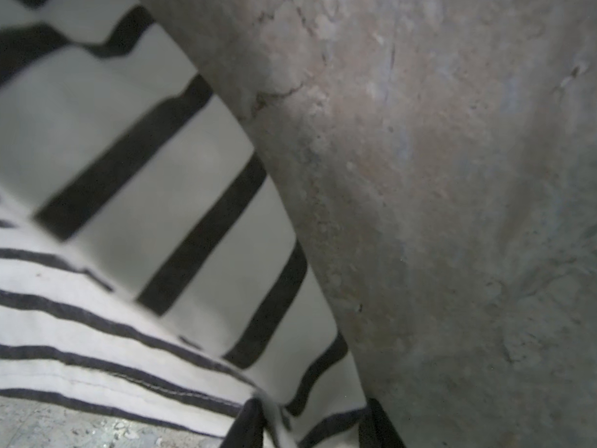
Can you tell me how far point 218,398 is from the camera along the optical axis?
10.7 cm

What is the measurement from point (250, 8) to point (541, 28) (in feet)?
0.212

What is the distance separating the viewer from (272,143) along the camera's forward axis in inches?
3.39

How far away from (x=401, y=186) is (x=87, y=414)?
5.37 inches

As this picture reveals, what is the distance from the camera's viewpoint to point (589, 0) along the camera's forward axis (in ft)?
0.211

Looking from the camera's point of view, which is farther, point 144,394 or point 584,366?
point 144,394

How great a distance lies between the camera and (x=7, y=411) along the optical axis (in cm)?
13.6

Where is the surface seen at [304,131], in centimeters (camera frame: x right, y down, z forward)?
(0.2, -2.2, 8.3)

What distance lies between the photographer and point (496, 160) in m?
0.074

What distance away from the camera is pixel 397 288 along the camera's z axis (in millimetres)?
85

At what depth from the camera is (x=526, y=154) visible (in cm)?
7.2

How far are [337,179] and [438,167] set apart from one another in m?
0.024

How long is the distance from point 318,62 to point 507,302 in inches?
2.82

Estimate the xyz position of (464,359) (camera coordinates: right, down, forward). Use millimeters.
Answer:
(44, 33, 84)

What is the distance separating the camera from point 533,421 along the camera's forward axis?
0.272ft

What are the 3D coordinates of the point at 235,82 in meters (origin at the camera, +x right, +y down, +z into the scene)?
(-0.016, -0.034, 0.085)

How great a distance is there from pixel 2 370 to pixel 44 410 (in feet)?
0.075

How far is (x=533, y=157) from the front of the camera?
72 mm

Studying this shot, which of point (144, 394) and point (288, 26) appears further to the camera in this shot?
point (144, 394)

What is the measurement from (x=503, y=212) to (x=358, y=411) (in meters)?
0.061
